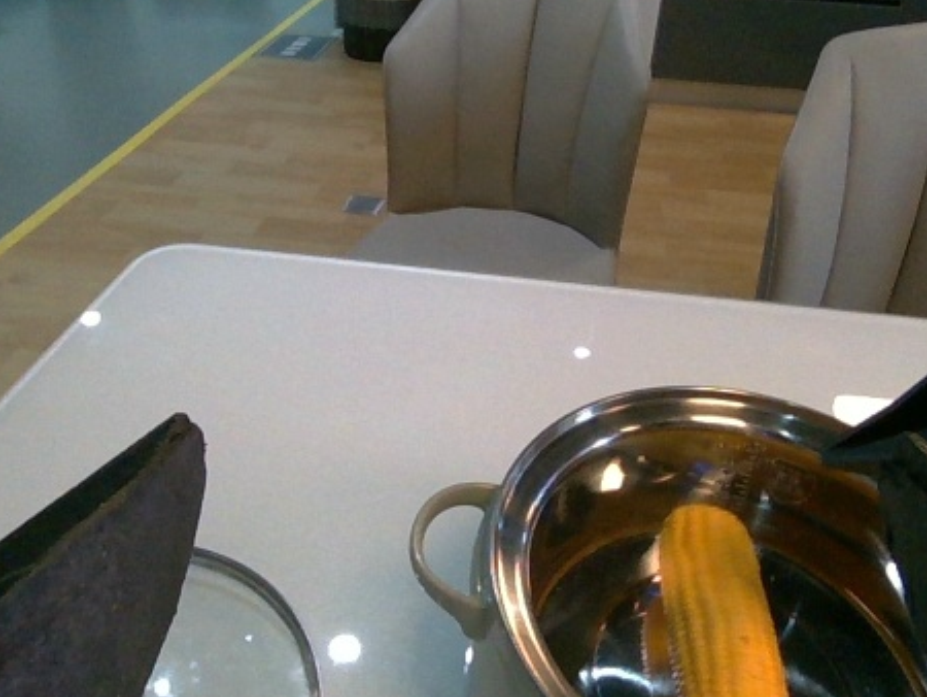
Input: Alignment to the corn located at (x=734, y=693), two components please: lateral and vertical.
(A) 10 centimetres right, then 23 centimetres up (B) 10 centimetres right, then 23 centimetres down (C) 10 centimetres left, then 23 centimetres down (D) 10 centimetres left, then 23 centimetres up
Output: B
Input: Moving forward 20 centimetres along where it's aimed, does the hand stay short of the corn located at (x=734, y=693)?
(A) No (B) Yes
Output: A
